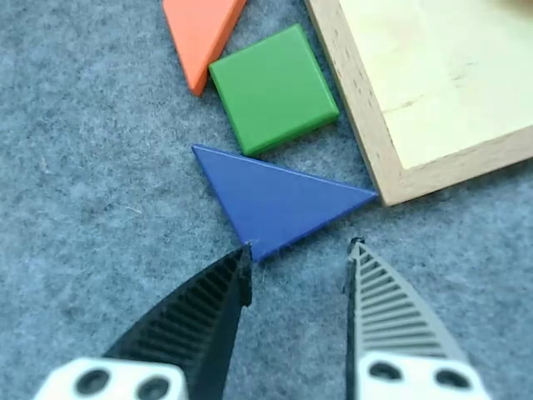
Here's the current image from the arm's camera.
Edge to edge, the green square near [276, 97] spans 3.4 cm.
